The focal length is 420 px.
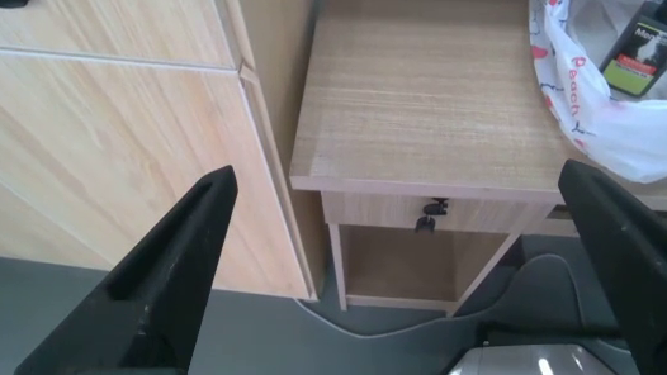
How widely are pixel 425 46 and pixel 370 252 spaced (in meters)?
0.593

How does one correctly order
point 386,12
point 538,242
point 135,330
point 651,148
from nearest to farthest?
point 135,330 < point 651,148 < point 386,12 < point 538,242

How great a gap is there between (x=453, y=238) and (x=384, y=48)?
61.2 cm

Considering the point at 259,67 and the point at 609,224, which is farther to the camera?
the point at 259,67

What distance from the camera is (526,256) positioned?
1.142 m

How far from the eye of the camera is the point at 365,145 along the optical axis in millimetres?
480

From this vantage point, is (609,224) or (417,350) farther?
(417,350)

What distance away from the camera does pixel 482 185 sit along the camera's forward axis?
0.450 m

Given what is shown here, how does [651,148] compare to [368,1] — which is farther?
[368,1]

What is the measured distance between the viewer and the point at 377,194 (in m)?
0.496

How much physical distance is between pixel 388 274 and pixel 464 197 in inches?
23.15

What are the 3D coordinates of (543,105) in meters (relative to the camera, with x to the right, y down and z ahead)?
(0.259, -0.101, 0.505)

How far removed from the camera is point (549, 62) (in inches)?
19.24

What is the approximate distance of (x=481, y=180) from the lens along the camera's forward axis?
45.2 centimetres

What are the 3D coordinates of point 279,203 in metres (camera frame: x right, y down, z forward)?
(-0.074, 0.023, 0.596)

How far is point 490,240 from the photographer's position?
72.2 cm

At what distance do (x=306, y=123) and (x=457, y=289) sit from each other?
2.127 feet

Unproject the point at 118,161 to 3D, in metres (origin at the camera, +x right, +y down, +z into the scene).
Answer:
(-0.280, -0.033, 0.565)

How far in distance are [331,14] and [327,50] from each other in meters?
0.074

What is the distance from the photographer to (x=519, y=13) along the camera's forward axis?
598 millimetres

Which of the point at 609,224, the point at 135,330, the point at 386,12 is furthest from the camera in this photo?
the point at 386,12

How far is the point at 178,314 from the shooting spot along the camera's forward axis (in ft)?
0.300

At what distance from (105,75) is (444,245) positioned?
2.749 ft
